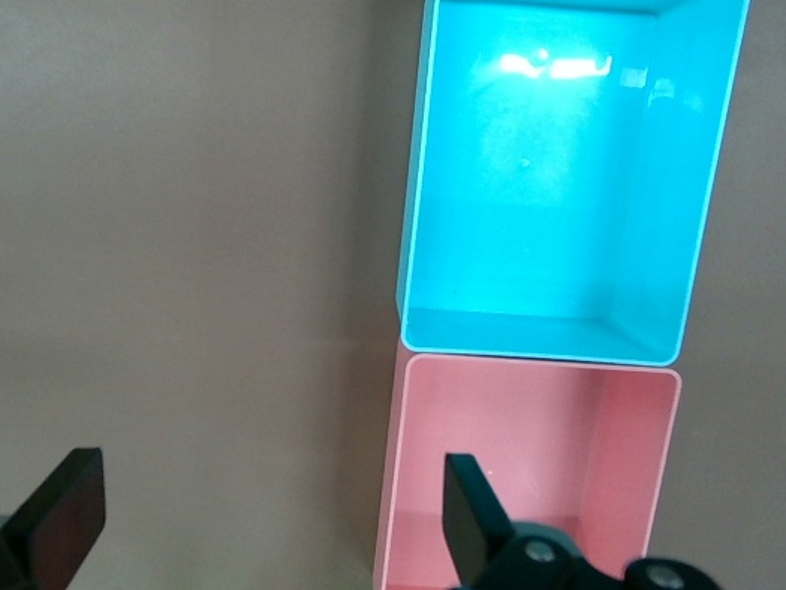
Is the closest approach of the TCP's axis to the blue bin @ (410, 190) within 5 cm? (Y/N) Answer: N
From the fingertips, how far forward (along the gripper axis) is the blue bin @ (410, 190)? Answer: Close to 0.355 m.
